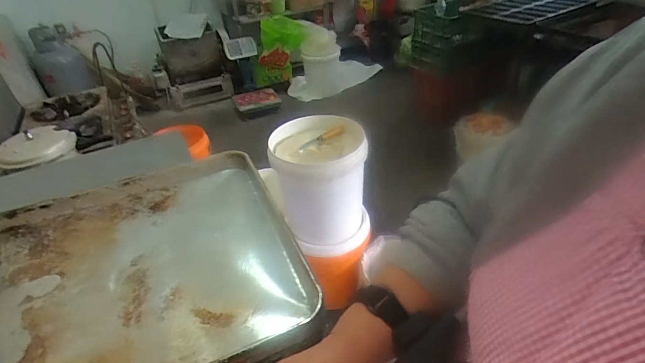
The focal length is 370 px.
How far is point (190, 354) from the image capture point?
40.8 cm

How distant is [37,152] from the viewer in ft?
4.65

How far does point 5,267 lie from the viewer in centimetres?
53.5

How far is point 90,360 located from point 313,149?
2.784 feet

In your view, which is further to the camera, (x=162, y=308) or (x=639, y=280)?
(x=162, y=308)

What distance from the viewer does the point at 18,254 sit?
0.55 meters

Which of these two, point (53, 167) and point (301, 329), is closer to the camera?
point (301, 329)

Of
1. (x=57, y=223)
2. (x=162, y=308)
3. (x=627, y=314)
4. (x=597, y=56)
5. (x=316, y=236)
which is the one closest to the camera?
(x=627, y=314)

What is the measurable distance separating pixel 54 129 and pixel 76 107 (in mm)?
847

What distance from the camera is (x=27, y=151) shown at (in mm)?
1404

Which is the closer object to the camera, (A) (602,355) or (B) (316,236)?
(A) (602,355)

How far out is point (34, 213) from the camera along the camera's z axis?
0.61m

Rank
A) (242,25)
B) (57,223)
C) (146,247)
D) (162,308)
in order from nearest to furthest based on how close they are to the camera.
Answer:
1. (162,308)
2. (146,247)
3. (57,223)
4. (242,25)

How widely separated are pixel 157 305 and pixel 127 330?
0.133 ft

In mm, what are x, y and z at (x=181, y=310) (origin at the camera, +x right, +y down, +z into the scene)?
(-174, 160, 460)

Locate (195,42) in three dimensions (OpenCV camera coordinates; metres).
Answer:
(-0.884, -0.970, 2.588)

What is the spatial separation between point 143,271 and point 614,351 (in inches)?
20.24

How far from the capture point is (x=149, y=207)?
0.63m

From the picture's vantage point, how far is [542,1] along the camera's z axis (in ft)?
6.95

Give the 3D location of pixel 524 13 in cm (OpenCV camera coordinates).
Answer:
(108.3, -90.1, 199.4)

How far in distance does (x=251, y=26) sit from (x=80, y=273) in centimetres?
245.3

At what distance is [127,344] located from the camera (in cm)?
42.6

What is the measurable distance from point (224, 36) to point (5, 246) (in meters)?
2.34
